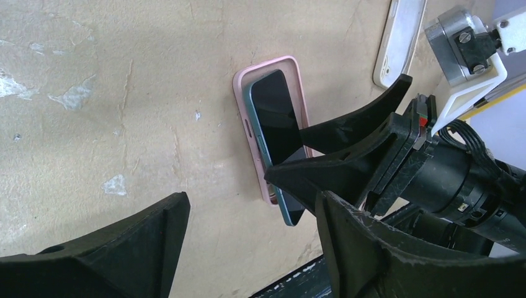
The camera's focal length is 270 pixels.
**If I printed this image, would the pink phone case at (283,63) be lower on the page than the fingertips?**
No.

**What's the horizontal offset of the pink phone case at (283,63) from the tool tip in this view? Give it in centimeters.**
Estimate: 2.5 centimeters to the right.

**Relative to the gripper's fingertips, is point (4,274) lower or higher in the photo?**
In the photo, point (4,274) appears lower than the gripper's fingertips.

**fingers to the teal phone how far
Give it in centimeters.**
It's 12.5 centimeters.

